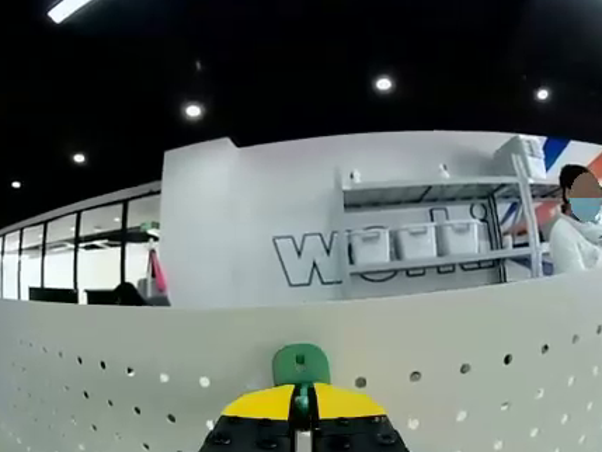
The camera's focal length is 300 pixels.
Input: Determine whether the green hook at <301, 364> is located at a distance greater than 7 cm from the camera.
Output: Yes
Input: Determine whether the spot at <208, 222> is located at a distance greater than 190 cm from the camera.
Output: Yes
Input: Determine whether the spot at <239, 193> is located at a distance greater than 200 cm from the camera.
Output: Yes
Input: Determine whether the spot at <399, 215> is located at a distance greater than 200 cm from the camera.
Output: Yes
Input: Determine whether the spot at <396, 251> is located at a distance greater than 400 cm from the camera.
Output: No
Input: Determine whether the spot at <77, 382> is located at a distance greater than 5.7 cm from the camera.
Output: Yes
